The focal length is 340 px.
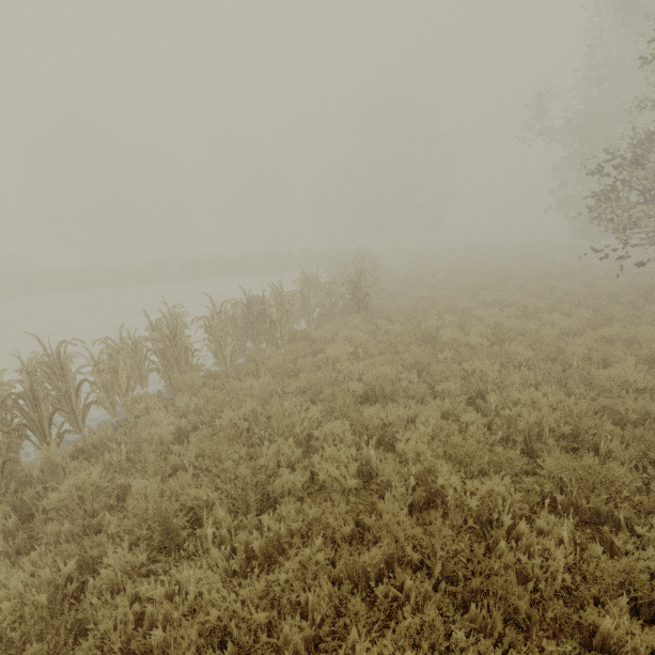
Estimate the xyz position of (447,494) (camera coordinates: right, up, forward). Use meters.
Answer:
(1.34, -1.87, 3.83)

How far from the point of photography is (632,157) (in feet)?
31.3

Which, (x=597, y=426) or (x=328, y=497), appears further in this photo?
(x=597, y=426)

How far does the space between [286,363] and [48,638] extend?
5211mm

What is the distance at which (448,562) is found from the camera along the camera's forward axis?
10.7 feet

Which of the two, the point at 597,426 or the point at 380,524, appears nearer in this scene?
the point at 380,524

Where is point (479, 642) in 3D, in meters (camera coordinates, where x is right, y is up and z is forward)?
(1.14, -2.36, 2.56)

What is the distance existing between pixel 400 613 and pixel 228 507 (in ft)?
7.67

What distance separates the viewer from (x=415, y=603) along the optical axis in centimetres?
300

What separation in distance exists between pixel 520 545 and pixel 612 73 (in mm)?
23682

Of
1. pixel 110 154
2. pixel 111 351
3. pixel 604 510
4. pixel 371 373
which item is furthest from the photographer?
pixel 110 154

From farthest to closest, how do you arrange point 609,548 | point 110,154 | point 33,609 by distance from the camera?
point 110,154
point 609,548
point 33,609

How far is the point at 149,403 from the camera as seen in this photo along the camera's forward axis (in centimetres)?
639

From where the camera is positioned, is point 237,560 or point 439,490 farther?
point 439,490

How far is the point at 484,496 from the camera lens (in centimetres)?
380

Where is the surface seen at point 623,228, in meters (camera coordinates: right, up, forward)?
(8.49, 2.86, 9.79)

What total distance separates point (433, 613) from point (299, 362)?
573 cm

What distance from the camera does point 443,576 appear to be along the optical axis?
3.30 metres

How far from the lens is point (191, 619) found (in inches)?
111
